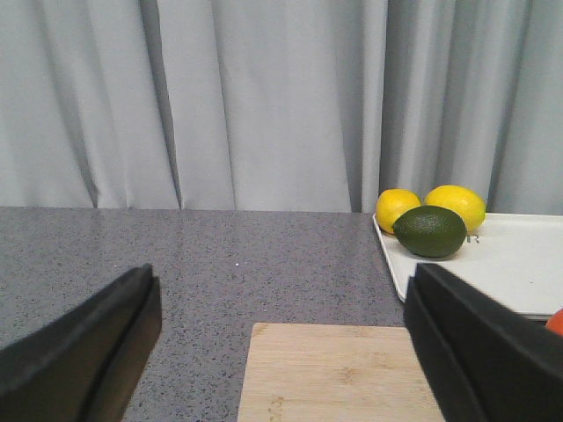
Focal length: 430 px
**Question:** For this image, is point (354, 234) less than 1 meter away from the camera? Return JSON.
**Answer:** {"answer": true}

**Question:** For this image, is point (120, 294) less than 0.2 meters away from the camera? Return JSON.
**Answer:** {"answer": true}

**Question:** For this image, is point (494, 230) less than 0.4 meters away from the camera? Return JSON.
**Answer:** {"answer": false}

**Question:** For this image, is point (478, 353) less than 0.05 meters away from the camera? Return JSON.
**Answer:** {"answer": false}

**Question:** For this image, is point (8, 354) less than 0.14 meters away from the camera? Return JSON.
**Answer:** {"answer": true}

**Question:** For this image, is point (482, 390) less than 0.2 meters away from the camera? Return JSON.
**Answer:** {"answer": true}

